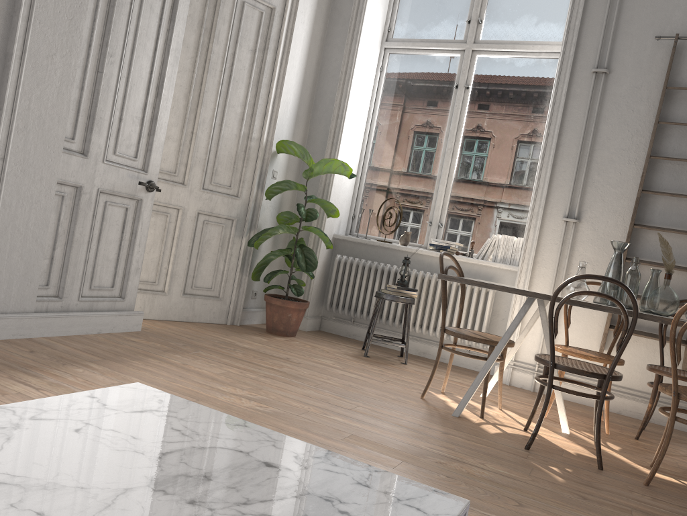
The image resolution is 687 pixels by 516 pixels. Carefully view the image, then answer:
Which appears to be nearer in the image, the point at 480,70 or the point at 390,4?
the point at 480,70

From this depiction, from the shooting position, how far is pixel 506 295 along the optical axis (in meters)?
5.04

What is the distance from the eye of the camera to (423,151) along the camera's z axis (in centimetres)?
569

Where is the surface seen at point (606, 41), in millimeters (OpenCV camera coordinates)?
(2020, -1698, 4575)

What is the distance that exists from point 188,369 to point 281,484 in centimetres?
240

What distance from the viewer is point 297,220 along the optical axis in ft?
17.4

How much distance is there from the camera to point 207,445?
3.78ft

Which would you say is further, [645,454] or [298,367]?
[298,367]

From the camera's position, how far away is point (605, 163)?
453cm

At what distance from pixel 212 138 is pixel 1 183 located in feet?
6.34

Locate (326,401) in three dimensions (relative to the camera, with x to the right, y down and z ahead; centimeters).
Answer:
(-9, 74, 317)

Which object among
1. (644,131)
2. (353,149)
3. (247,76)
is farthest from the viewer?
(353,149)

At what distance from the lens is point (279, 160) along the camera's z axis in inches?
209

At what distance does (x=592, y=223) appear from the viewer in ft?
14.9

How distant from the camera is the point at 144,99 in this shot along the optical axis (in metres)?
3.85

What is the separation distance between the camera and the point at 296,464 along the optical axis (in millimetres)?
1138

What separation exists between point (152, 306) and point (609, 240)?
3516 millimetres

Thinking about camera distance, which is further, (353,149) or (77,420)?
(353,149)

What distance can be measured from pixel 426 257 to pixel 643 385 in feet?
6.57

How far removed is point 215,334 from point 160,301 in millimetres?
540

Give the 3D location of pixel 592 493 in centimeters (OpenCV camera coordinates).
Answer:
(105, 97, 250)

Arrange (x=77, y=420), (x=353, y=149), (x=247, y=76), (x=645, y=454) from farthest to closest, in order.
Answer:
(x=353, y=149) > (x=247, y=76) > (x=645, y=454) > (x=77, y=420)

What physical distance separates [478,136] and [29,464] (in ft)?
16.6
